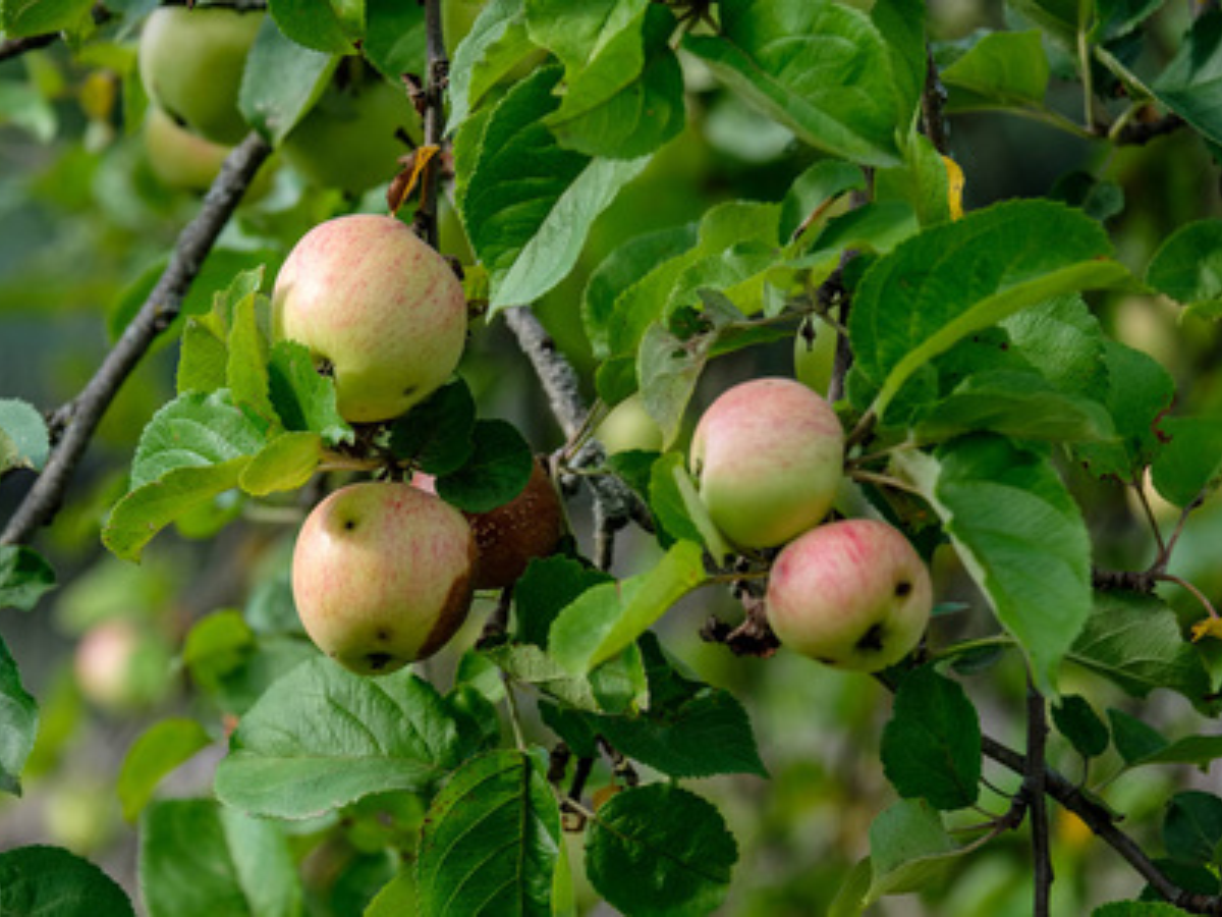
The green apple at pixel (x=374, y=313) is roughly 61 millimetres across.
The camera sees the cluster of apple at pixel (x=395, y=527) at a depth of 681 millimetres.
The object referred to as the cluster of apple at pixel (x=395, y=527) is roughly 134 millimetres long.
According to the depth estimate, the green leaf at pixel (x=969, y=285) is 626 millimetres from the camera.
